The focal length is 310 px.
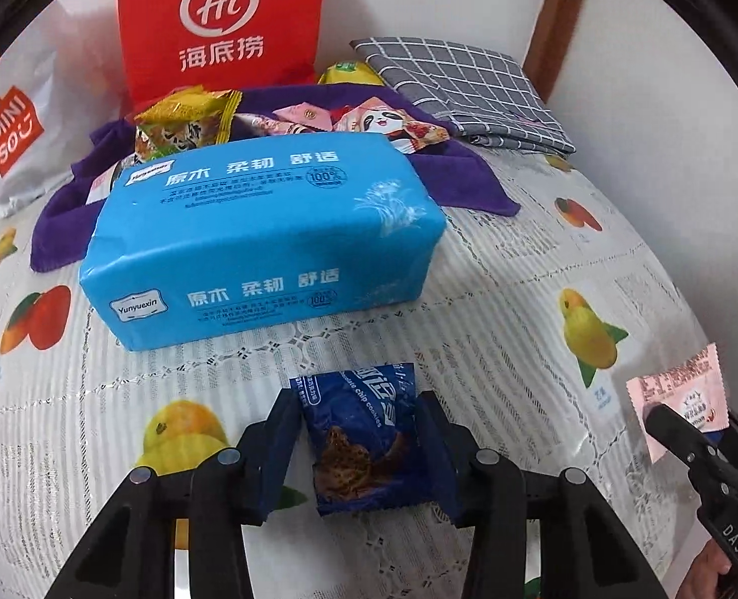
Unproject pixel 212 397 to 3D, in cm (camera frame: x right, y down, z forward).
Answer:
(-6.7, 4.2, 11.6)

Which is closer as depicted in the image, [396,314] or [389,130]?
[396,314]

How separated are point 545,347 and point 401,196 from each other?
11.9cm

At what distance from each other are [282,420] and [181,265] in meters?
0.07

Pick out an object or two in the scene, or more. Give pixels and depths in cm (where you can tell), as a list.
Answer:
- purple cloth (463,183): 21.2 cm
- fruit-print table (513,293): 18.0 cm
- red paper bag (220,28)
- white plastic bag (12,133)
- snack packets (393,125): 20.3 cm
- blue tissue pack (262,243): 10.3 cm

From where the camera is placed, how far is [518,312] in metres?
0.17

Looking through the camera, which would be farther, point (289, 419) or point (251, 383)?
point (251, 383)

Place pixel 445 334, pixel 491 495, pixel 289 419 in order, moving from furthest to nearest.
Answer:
pixel 445 334
pixel 289 419
pixel 491 495

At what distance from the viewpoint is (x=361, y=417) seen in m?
0.11

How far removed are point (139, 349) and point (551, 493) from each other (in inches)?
6.78

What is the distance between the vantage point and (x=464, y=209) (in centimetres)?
22.6

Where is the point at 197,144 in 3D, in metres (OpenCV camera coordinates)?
(-0.130, -0.123, 0.189)

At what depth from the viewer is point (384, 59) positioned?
0.32 metres

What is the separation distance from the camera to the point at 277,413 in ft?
0.32

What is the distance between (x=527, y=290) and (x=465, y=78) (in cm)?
38.8

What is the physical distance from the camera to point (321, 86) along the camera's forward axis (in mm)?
297

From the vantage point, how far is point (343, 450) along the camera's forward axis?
10.1cm

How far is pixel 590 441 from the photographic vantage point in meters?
0.12
